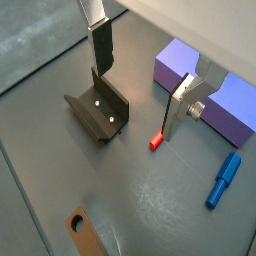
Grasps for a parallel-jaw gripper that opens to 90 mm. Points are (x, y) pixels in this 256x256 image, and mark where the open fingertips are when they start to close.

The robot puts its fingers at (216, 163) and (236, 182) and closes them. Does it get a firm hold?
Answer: Yes

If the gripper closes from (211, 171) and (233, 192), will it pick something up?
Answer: Yes

